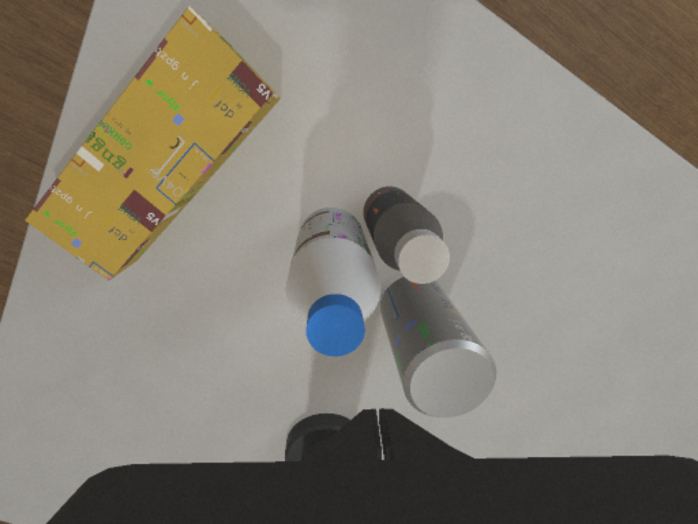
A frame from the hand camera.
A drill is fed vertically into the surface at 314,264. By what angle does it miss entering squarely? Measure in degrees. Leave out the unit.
62

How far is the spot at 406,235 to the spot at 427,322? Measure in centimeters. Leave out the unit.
8

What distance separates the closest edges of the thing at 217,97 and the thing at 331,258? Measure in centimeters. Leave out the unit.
8

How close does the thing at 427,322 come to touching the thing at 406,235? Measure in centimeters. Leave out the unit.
4

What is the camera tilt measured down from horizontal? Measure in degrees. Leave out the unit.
69

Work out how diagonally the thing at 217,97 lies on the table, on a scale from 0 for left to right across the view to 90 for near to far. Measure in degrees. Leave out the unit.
44

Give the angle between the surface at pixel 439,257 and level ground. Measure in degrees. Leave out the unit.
0

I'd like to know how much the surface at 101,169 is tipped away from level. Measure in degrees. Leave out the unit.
0

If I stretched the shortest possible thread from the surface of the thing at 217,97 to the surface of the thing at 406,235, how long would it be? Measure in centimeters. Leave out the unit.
11

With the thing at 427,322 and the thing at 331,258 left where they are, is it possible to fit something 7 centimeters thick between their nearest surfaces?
No

